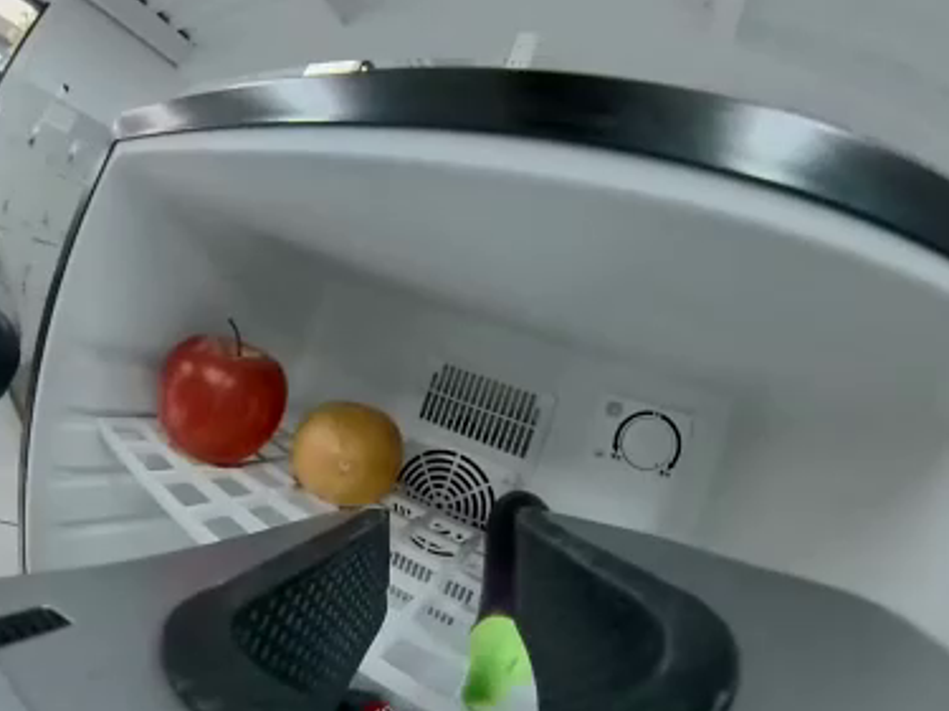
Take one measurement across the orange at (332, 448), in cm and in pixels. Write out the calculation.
Real size ≈ 6.0 cm
Endpoints: (295, 436), (398, 471)
Apparent size = √((398 − 295)² + (471 − 436)²) = 109 px
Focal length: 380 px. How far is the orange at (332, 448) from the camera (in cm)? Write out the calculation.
Depth = focal length × real size ÷ apparent size = 380 × 6.0 ÷ 109 = 20.9 cm
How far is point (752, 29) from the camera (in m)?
1.074
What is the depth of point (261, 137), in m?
0.110
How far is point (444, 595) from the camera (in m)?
0.159
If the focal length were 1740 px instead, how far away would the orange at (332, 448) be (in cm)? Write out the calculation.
Depth = focal length × real size ÷ apparent size = 1740 × 6.0 ÷ 109 = 95.8 cm
